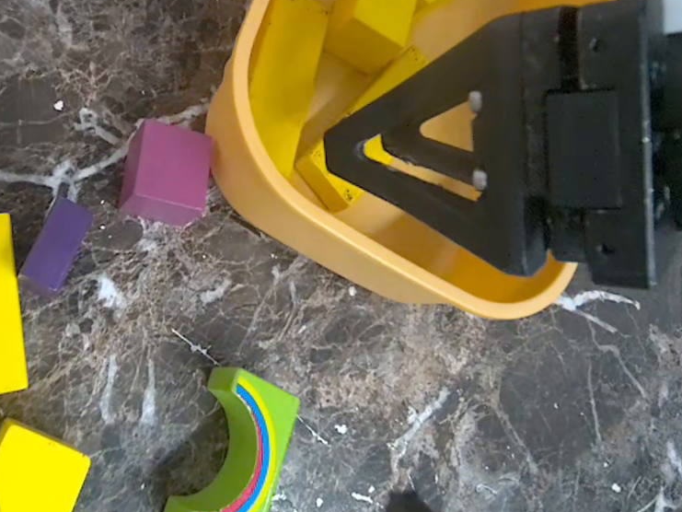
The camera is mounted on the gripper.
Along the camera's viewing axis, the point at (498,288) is 29cm out.
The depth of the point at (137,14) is 26cm.
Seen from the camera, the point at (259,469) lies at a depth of 23cm.
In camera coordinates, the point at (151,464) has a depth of 24cm.
